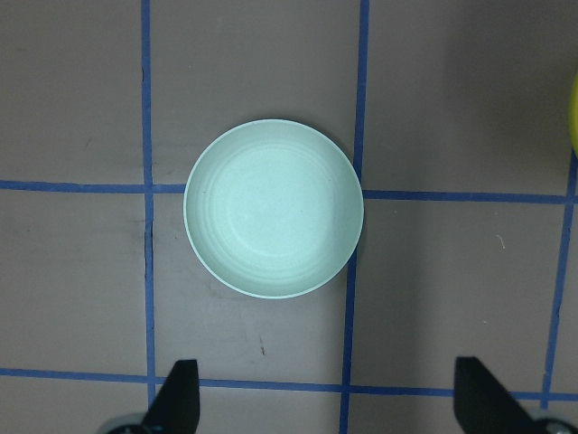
Measure how far the point at (370, 236) and the point at (278, 50) are from each other. (Unit: m) No need to be exact. Answer in JSON.
=> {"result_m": 0.23}
Tell me how far into the scene the point at (206, 213) sits, measured from the camera. (Unit: m) No need to be exact. Answer in JSON.
=> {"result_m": 0.48}
Under 0.8 metres from the camera, the point at (113, 321)? Answer in JSON.
=> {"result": true}
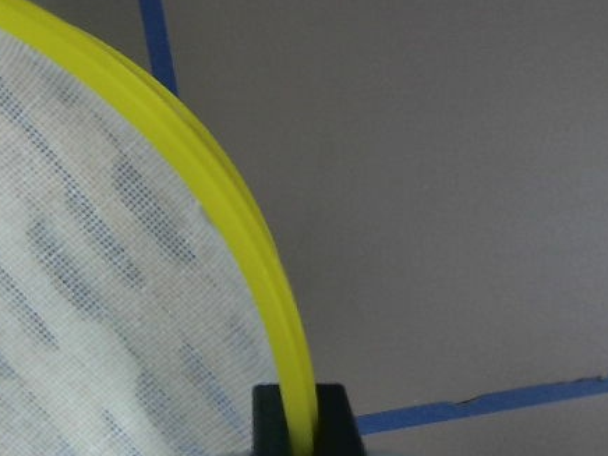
Measure how far the point at (117, 352) and the point at (35, 101) are from each other. (Unit: m) No need to be exact. Answer in JSON.
=> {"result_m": 0.07}
Tell me how far into the scene the point at (216, 241) sits, measured from the camera. (Unit: m) No need to be exact. Answer in JSON.
=> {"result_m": 0.17}
Under 0.31 metres from the camera, the point at (197, 327)? Answer in JSON.
=> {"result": true}
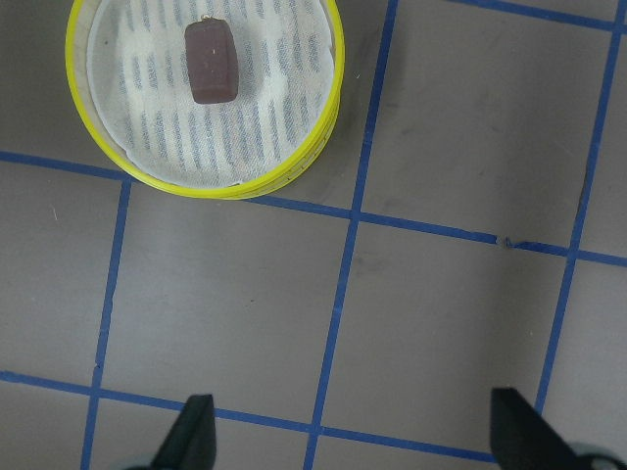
Measure how far the point at (604, 257) and the point at (437, 134) are from each other. (Unit: m) No need to be exact. Answer in JSON.
=> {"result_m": 0.22}
Tell me how far into the scene the point at (437, 134) sits, measured from the camera. (Unit: m) No need to be exact. Answer in JSON.
=> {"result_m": 0.47}
Under 0.2 metres from the camera, the point at (160, 139)? Answer in JSON.
=> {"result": false}
